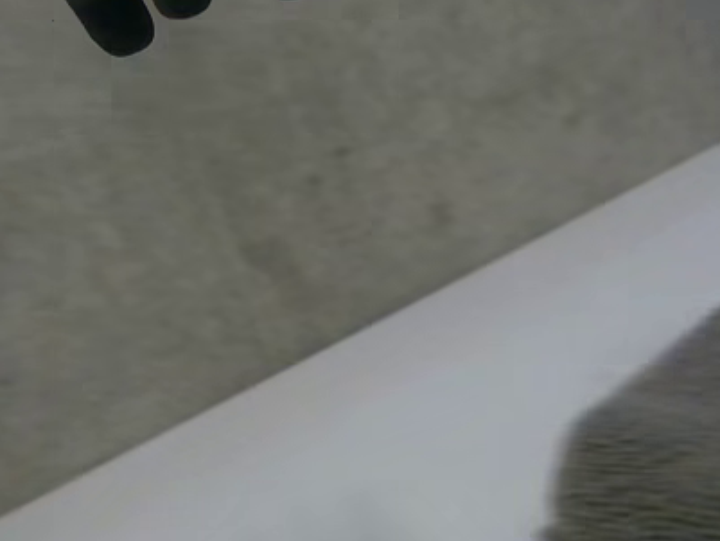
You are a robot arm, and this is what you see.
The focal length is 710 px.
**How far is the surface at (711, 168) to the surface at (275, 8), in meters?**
around 0.508 m

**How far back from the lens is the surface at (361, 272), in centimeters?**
around 70.0 cm

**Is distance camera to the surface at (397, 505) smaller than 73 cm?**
yes

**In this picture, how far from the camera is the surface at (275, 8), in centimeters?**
around 65.6 cm

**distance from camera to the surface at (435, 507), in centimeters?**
around 35.5 cm

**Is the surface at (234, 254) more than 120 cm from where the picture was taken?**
no

